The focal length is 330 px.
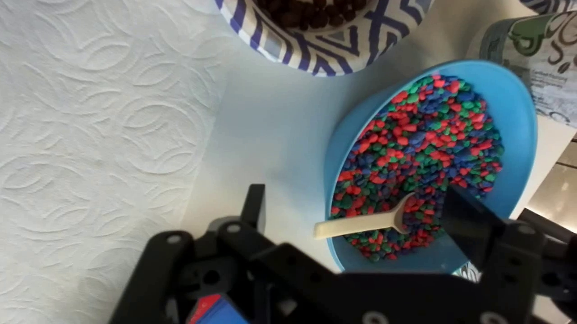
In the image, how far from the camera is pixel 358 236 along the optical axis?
25.6 cm

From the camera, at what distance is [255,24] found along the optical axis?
0.570 ft

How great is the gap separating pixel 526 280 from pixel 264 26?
0.159m

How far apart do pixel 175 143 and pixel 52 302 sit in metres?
0.141

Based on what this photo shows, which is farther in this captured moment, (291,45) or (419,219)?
(419,219)

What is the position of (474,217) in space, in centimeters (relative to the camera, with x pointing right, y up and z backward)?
(7.4, -2.2, -13.2)

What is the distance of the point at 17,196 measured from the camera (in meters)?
0.195

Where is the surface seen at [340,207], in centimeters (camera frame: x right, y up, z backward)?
(3.6, -3.2, -24.3)

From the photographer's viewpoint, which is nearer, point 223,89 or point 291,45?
point 291,45

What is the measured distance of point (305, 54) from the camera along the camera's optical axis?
191 millimetres

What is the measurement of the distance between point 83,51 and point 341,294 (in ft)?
0.607

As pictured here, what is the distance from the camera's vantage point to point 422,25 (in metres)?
0.248

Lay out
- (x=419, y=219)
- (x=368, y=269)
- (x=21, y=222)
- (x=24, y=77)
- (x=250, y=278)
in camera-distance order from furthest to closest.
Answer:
(x=419, y=219), (x=368, y=269), (x=21, y=222), (x=24, y=77), (x=250, y=278)

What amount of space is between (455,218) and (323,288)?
0.312 feet

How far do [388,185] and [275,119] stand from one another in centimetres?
9.8

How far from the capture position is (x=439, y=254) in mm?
277

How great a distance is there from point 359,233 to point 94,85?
0.201 meters

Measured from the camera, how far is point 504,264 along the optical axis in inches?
3.56

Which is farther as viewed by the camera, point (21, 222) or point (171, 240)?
point (21, 222)

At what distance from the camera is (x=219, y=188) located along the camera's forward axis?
0.791 feet

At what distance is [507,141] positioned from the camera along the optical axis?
253mm

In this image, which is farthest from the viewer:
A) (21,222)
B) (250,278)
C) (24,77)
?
(21,222)

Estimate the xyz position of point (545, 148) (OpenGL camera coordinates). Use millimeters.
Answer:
(276, 16, -359)
